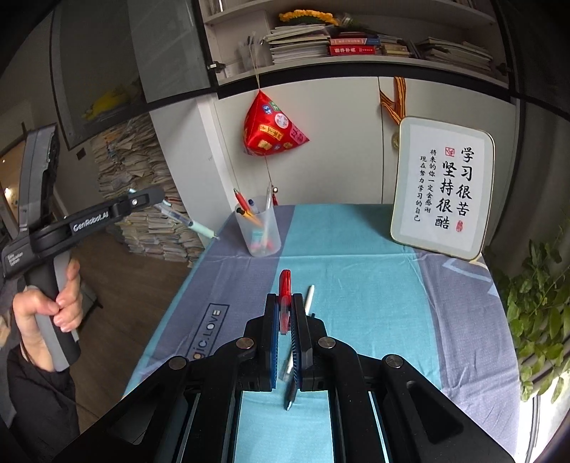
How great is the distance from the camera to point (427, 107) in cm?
44.0

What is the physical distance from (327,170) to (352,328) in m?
0.537

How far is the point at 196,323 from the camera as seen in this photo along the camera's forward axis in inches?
12.66

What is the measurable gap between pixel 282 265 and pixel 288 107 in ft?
1.580

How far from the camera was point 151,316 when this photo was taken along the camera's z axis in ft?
3.308

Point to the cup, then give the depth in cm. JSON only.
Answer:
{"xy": [262, 232], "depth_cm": 38.7}

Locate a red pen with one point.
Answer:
[284, 285]

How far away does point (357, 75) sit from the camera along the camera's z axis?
458 mm

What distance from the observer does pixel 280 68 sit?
50.0 cm

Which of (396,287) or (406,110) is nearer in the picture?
(396,287)

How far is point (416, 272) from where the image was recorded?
12.41 inches

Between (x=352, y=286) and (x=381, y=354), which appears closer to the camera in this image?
(x=381, y=354)

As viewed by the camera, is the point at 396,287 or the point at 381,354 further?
the point at 396,287

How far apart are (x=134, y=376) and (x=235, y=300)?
22.7 centimetres

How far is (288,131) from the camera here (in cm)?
55.2

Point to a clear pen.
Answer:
(189, 223)

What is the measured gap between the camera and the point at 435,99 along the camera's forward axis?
16.33 inches

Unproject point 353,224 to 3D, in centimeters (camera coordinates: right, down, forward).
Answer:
(14.7, -3.9, 44.5)

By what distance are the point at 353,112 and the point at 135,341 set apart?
1.376 m

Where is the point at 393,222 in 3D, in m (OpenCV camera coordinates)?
(0.204, -0.039, 0.371)
